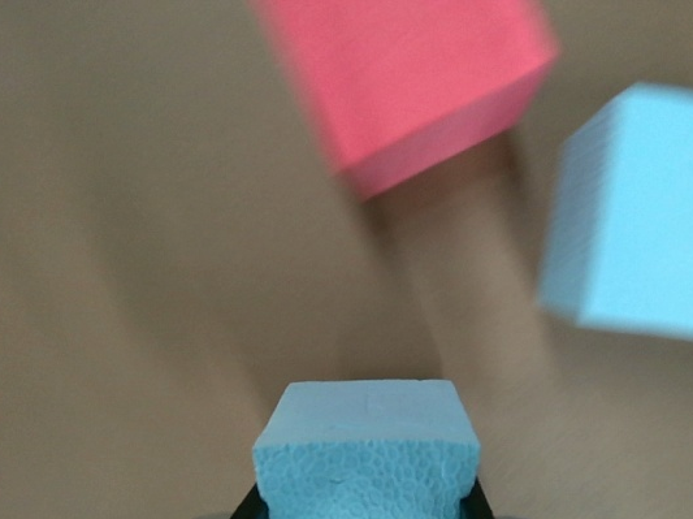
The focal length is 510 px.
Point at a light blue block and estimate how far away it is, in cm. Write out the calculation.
Pixel: (367, 465)
Endpoints: (267, 502), (458, 502)
Size in pixels = 458 − 267 = 191 px
Real size ≈ 5.0 cm
Distance = focal length × real size / size in pixels = 510 × 5.0 / 191 = 13.4 cm
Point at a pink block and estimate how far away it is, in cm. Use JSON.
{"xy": [405, 83], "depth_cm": 12.9}
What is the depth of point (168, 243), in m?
0.197
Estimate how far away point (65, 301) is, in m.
0.201
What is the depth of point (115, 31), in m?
0.190
